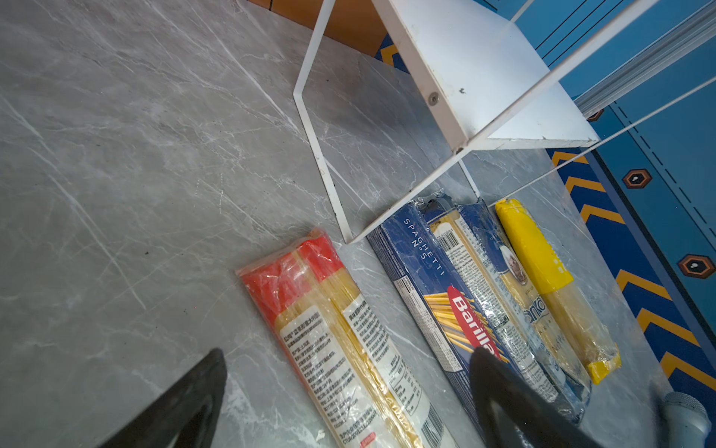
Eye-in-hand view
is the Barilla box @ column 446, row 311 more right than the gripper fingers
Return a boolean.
True
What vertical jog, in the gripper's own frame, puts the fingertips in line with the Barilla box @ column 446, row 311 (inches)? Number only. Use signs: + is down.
4.0
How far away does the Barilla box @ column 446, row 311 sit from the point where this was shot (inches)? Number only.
9.9
